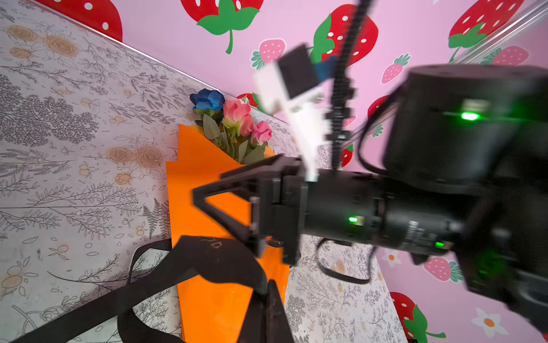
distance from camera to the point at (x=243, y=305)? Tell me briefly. The point at (x=243, y=305) sits 30.3 centimetres from the camera.
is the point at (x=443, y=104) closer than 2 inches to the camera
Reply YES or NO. NO
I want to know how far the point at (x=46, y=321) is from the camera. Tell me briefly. In camera coordinates, the point at (x=46, y=321) has a depth of 20.0 centimetres.
